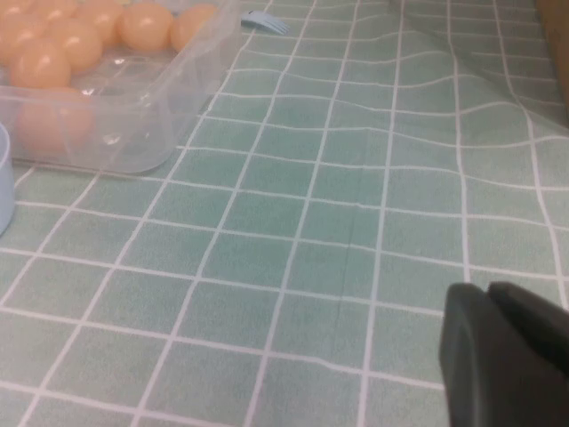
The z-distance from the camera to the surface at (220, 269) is 29.5 centimetres.
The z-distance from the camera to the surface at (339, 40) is 50.2 centimetres.
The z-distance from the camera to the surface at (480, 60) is 46.8 centimetres.
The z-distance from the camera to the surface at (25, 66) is 39.6 centimetres.
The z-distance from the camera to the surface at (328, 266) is 29.4 centimetres.
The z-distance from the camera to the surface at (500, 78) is 44.3 centimetres.
